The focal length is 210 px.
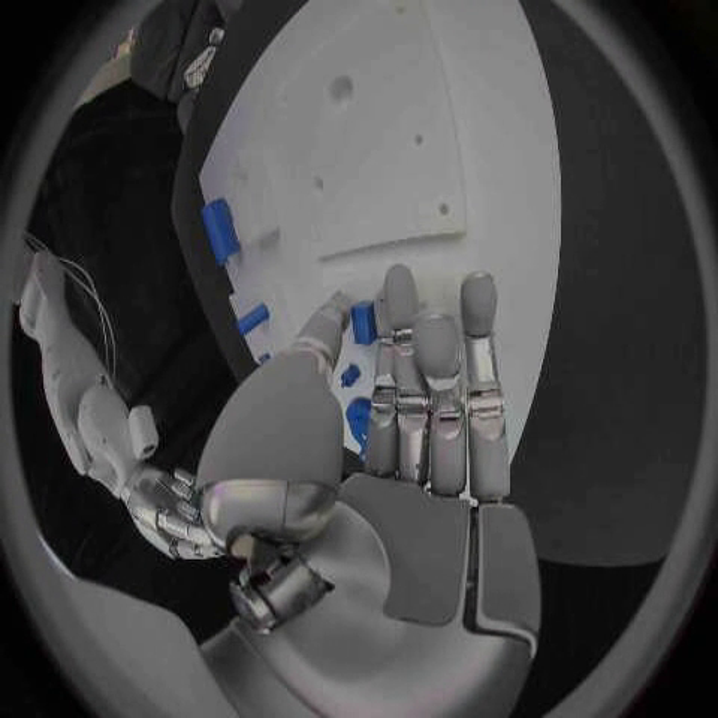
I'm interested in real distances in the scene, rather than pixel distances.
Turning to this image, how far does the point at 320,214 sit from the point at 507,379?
0.159m

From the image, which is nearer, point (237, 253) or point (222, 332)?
point (237, 253)

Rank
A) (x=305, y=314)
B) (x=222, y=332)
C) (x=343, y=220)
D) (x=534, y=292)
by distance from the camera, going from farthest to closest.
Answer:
(x=222, y=332) > (x=305, y=314) > (x=343, y=220) > (x=534, y=292)

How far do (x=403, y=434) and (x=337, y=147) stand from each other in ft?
0.458

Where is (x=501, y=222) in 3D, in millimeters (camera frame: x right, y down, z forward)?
(75, -59, 86)

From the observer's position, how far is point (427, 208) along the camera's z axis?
3.83 inches

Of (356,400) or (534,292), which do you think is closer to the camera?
(534,292)

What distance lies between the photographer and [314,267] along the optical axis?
0.159 metres

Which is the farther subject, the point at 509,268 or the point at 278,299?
the point at 278,299

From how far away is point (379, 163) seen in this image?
9.8cm

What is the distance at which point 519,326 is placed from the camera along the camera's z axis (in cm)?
10.2

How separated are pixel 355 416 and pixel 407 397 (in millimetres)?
124

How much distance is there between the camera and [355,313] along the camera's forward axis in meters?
0.127

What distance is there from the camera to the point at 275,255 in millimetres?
178

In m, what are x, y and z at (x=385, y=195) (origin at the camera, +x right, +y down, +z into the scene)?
(0.013, -0.076, 0.105)

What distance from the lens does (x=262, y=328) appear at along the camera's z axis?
0.242m

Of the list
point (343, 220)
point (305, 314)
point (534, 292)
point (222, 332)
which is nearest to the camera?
point (534, 292)

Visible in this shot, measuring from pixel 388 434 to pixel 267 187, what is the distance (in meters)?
0.183

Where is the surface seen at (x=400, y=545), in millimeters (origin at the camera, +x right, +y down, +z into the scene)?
(13, 50, 57)

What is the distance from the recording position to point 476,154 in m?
0.077

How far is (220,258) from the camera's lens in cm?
18.9

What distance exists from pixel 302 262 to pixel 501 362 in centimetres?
16.4

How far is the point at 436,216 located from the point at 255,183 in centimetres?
15.2
